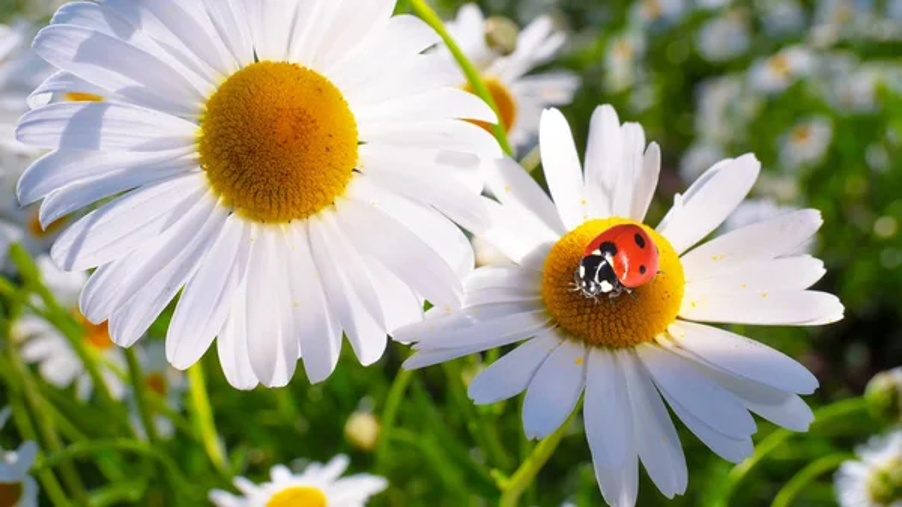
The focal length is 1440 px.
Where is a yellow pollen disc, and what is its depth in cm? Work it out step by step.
Location: (278, 142)
Opposite edges: (238, 71), (316, 211)
Apparent size = √((316 - 238)² + (211 - 71)²) = 160 px
Physical size ≈ 1.4 cm
Distance from the camera = focal length · physical size / apparent size = 1440 · 1.4 / 160 = 12.6 cm
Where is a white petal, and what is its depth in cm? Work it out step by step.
Location: (104, 128)
Opposite edges: (18, 125), (196, 131)
Apparent size = √((196 - 18)² + (131 - 125)²) = 178 px
Physical size ≈ 1.5 cm
Distance from the camera = focal length · physical size / apparent size = 1440 · 1.5 / 178 = 12.1 cm
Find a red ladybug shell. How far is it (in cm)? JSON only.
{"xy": [627, 253], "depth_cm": 11.9}
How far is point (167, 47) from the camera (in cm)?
12.2
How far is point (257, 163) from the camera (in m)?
0.125
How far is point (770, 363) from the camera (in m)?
0.118
